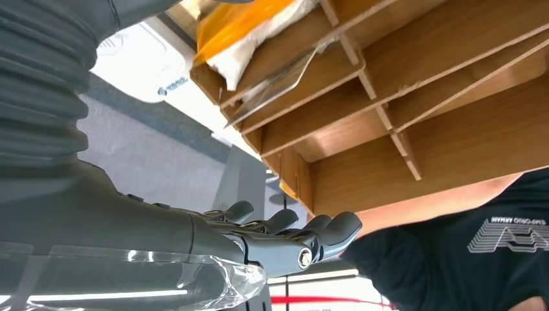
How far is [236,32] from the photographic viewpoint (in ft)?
0.591

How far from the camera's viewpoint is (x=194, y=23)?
22.9 cm

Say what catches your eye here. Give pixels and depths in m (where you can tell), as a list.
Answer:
- card reader [139, 72]
- yellow packet [252, 22]: 0.174 m

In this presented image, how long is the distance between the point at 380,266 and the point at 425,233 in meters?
0.129

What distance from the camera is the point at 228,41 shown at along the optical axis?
0.607 ft

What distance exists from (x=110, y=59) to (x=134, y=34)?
0.124ft

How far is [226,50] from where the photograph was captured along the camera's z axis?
7.47 inches

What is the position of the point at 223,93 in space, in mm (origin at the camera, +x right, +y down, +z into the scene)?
(-38, -49, 210)

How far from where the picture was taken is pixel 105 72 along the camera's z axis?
243 mm

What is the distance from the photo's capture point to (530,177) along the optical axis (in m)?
0.613

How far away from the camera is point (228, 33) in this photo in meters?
0.182

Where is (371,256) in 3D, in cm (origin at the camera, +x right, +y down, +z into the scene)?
(20.4, 20.4, 57.9)

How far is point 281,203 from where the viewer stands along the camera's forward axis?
299.3 centimetres
